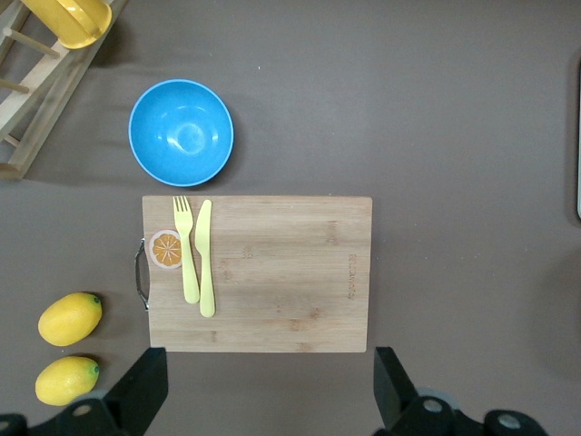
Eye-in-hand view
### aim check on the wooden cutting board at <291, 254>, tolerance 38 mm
Yes

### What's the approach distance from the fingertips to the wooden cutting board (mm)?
347

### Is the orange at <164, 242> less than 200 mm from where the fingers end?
No

